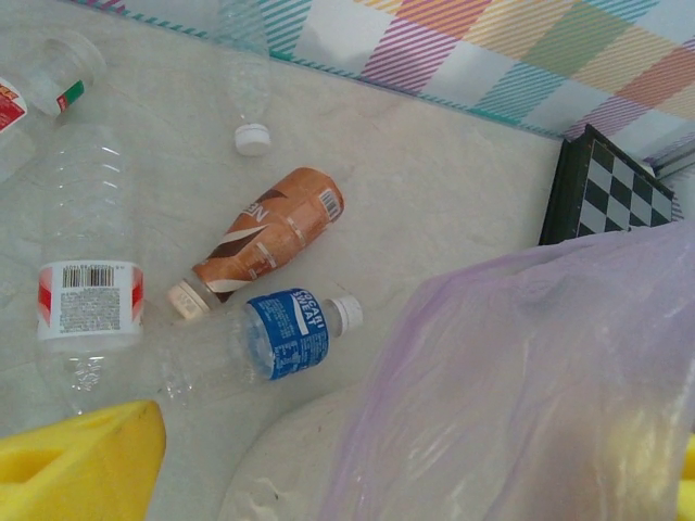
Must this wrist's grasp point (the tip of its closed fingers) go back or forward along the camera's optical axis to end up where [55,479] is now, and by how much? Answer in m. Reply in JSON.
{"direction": "back", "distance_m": 0.032}

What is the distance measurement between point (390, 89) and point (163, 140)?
30.3 cm

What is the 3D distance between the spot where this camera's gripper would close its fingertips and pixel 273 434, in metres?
0.252

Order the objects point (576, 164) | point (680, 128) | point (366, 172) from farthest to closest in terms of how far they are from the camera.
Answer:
point (680, 128) > point (576, 164) > point (366, 172)

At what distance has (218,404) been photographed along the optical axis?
13.02 inches

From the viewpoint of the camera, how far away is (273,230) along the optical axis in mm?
338

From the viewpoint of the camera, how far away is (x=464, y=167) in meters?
0.532

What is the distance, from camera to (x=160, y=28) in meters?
0.426

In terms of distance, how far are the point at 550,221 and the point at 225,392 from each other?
1.460ft

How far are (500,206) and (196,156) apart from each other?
14.32 inches

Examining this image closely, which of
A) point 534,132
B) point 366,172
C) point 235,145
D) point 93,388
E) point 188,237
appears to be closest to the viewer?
point 93,388

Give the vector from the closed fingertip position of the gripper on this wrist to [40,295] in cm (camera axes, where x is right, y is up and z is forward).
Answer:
(-19.0, 1.4, 17.3)

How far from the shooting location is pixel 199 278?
327 mm

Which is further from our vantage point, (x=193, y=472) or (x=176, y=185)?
(x=176, y=185)

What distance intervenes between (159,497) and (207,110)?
336 mm

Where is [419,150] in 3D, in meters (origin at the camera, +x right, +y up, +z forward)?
(0.094, 0.134, 0.511)

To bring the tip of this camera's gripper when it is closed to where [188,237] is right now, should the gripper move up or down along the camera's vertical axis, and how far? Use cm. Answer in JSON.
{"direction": "up", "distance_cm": 5.6}

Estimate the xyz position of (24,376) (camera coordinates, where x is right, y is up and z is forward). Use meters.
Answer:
(-0.216, -0.078, 0.288)

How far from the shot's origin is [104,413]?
8.2cm

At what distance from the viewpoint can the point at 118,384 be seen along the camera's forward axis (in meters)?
0.307

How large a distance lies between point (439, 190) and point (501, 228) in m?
0.094

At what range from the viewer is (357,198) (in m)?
0.450

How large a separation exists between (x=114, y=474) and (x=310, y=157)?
1.303ft

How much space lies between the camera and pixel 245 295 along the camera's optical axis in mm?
368

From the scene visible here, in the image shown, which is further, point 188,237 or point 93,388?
point 188,237

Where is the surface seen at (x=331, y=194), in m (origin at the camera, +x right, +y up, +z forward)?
(-0.008, 0.057, 0.361)

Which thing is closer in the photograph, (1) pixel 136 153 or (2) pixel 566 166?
(1) pixel 136 153
